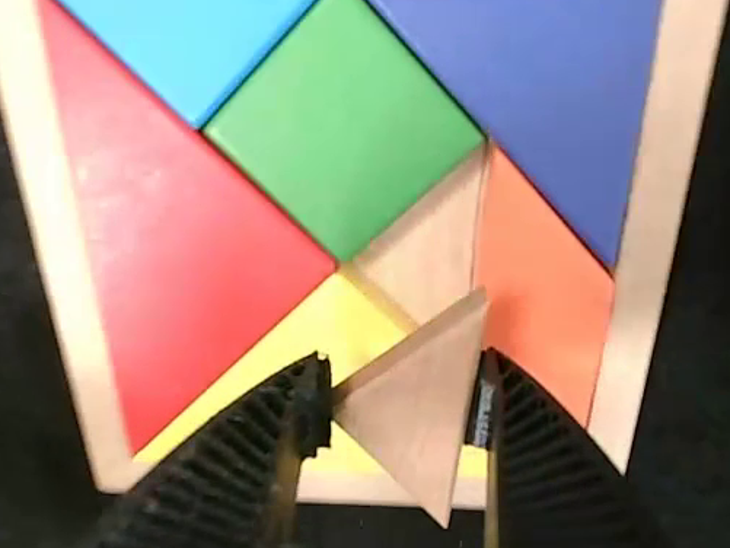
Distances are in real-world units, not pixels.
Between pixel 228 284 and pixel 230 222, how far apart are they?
1.5 cm

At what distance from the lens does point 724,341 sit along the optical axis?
150mm

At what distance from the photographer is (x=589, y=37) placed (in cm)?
11.8

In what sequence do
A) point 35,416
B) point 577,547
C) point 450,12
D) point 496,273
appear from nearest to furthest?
point 577,547
point 450,12
point 496,273
point 35,416

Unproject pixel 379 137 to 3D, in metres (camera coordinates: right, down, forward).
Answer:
(0.003, -0.027, 0.131)

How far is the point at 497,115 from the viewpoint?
0.13 m

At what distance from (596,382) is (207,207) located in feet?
0.32

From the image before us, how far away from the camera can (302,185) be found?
5.44 inches

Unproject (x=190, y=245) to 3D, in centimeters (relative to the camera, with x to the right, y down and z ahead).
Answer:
(-3.8, -0.6, 14.7)

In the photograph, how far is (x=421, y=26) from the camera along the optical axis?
0.395 ft

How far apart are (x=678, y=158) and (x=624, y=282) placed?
2.8 cm

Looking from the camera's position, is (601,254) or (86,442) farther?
(86,442)

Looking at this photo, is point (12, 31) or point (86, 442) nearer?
point (12, 31)

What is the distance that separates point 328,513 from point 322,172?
0.329 feet

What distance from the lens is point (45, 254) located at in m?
0.15

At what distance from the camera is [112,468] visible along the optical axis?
17.8cm

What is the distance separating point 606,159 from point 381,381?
62 millimetres

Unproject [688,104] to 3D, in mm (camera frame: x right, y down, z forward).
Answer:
(61, -32, 123)

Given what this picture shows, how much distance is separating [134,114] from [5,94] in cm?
2.5

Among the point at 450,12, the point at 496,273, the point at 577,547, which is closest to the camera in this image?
the point at 577,547

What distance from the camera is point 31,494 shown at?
0.19 meters

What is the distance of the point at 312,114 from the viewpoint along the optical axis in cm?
13.1
